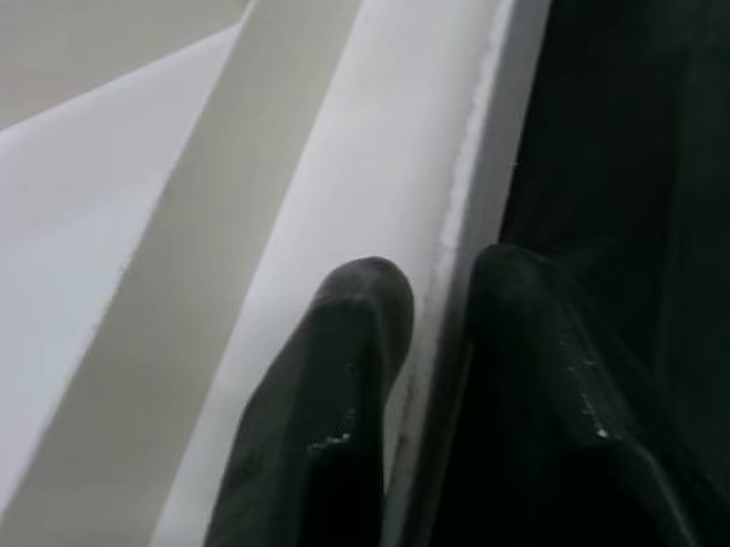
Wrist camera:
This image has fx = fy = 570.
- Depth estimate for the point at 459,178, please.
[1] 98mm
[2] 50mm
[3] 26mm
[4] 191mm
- [1] 98mm
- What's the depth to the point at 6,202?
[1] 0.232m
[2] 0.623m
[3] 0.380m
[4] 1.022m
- [1] 0.232m
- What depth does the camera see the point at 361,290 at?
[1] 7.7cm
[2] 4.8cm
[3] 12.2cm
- [1] 7.7cm
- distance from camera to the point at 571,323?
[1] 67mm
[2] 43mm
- [1] 67mm
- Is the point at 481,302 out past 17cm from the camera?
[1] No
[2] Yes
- [1] No
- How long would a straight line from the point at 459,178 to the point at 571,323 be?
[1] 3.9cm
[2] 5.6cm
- [1] 3.9cm
